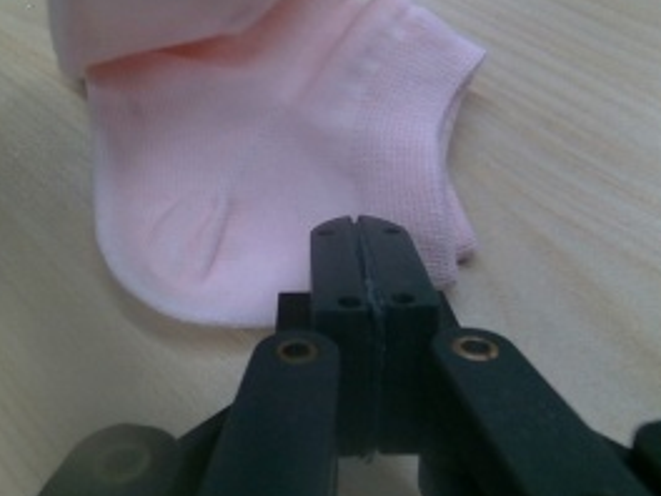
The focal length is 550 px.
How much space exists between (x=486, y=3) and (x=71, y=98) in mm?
123

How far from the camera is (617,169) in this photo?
0.428 ft

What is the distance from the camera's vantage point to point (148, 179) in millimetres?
119

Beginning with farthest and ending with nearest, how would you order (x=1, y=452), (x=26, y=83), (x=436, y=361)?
1. (x=26, y=83)
2. (x=1, y=452)
3. (x=436, y=361)

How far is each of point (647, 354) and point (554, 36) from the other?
9.2 centimetres

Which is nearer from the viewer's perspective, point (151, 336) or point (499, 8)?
point (151, 336)

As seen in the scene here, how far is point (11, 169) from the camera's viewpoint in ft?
0.438

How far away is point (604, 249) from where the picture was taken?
0.120 m

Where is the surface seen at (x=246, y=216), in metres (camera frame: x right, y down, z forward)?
(-0.017, -0.006, 0.109)

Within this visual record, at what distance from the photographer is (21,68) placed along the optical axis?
151 mm

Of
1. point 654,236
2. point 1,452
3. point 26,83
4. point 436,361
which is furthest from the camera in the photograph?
point 26,83

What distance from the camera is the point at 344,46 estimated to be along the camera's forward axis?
5.34 inches

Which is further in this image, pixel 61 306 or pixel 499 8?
pixel 499 8

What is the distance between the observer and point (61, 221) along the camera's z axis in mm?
125

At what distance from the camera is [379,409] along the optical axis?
7.4 centimetres

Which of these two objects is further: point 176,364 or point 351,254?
point 176,364

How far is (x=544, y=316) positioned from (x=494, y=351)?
1.96 inches

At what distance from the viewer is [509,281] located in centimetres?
11.7

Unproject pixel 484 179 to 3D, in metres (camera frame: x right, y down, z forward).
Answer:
(0.036, -0.016, 0.130)

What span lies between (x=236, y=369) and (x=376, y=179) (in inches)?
1.84

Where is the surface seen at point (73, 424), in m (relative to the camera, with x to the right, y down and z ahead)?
(-0.049, 0.034, 0.103)

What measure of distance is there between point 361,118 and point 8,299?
8.7 cm
